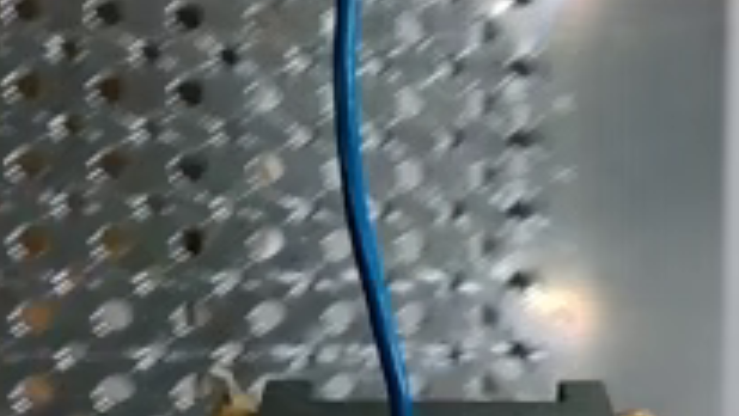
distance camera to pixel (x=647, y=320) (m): 0.304
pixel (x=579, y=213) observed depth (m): 0.302
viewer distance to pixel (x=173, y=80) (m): 0.288
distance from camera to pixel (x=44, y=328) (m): 0.282
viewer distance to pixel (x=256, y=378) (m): 0.289
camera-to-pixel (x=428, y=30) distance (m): 0.298
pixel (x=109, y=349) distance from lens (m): 0.284
